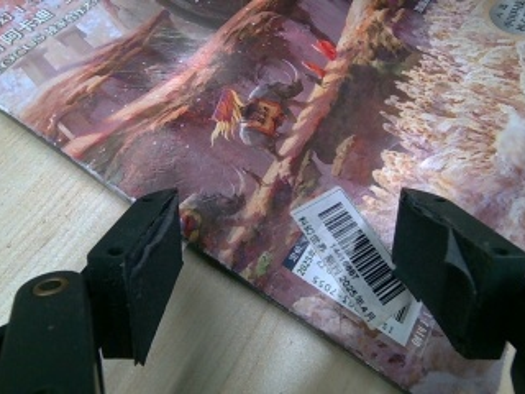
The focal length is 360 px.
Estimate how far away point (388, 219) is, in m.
0.12
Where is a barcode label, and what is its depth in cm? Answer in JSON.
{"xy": [351, 251], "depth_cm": 11.5}
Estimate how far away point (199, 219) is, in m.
0.12
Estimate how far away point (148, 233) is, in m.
0.07
